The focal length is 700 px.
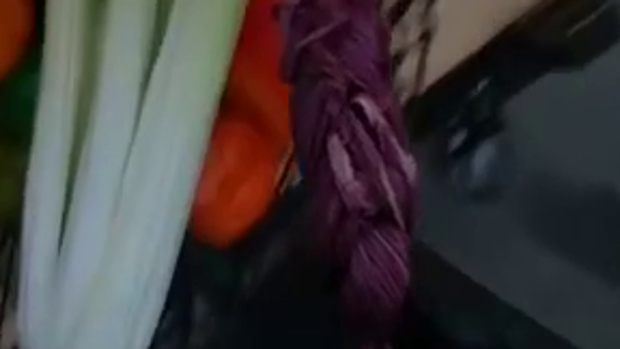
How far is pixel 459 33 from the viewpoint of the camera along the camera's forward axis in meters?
0.439

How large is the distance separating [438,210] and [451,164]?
1.27 inches

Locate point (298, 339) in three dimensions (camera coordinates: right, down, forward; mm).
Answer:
(-1, 16, 70)

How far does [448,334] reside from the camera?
2.86 inches

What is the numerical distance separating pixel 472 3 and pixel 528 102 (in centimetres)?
8.2

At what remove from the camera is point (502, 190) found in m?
0.485

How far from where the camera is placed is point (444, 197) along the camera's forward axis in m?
0.469

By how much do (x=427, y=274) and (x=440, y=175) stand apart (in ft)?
1.253

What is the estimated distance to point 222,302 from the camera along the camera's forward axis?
1.153ft

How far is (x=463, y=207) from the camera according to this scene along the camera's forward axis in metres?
0.478

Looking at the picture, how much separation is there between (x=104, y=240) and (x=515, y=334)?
0.659ft

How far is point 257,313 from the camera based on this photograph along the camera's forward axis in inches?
2.96

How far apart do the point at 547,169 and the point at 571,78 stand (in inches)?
2.55

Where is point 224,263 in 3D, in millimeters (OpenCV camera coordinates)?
(-42, 44, 348)

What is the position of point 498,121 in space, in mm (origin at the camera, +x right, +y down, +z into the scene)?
(124, -35, 462)

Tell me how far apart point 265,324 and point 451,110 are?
38.5 cm

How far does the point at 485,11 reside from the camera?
440 millimetres

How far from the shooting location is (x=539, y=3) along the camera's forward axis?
45.0 centimetres
